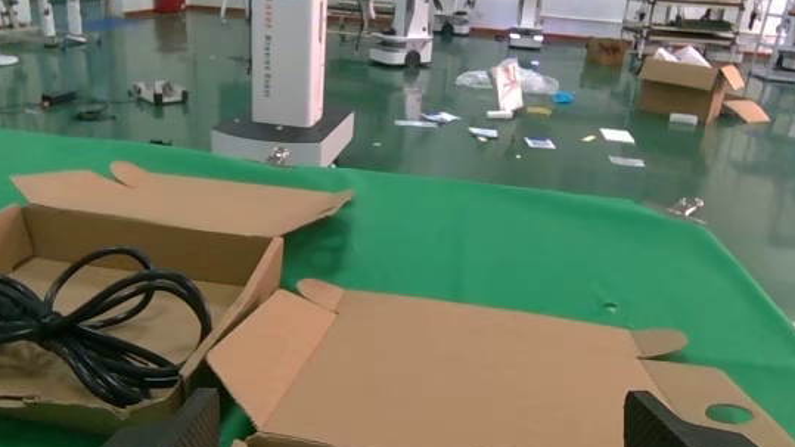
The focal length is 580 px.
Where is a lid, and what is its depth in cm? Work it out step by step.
Position in the image: (179, 201)
Opposite edges: (12, 177), (322, 216)
Apparent size = sqrt((322 - 12)**2 + (216 - 177)**2) = 312 px
Real size ~ 30.8 cm
Distance from the camera = focal length * real size / apparent size = 580 * 30.8 / 312 = 57.3 cm
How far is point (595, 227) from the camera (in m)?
0.677
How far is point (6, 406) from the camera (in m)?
0.318
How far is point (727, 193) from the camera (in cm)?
293.3
